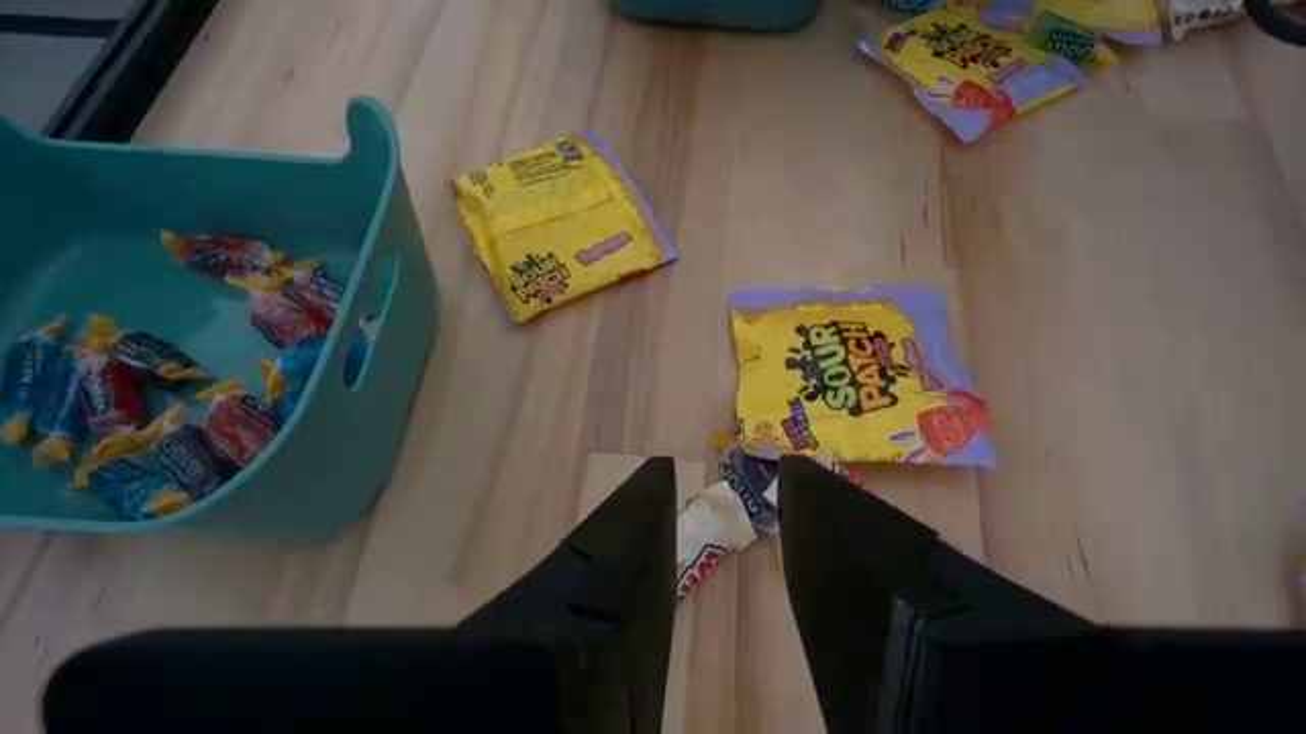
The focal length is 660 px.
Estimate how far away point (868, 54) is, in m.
0.319
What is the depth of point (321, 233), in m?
0.267
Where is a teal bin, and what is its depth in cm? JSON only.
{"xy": [92, 194], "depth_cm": 26.3}
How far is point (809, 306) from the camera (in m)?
0.250
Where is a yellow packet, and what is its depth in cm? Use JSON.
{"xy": [556, 213], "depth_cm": 27.2}
